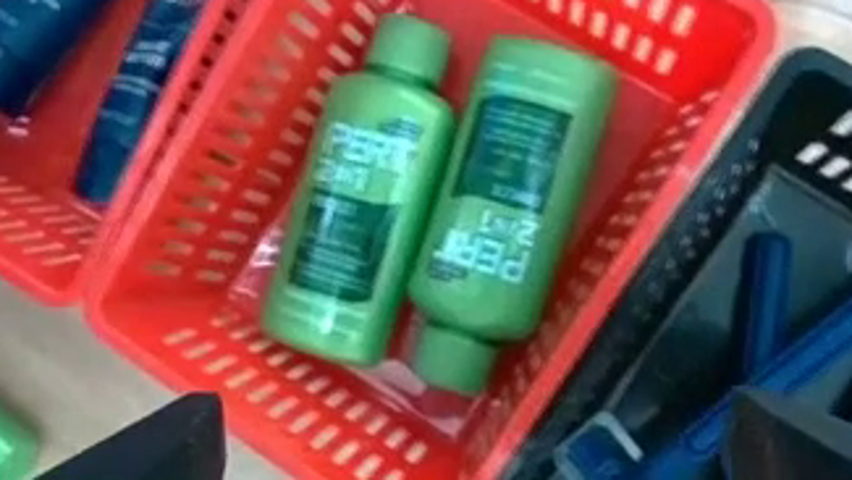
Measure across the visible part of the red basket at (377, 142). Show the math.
True size ≈ 11.4 cm
Opposite edges: (228, 46), (615, 297)
Apparent size = sqrt((615 - 228)^2 + (297 - 46)^2) = 461 px
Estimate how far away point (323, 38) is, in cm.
24.0
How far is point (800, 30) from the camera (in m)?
0.241
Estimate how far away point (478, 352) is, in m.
0.238
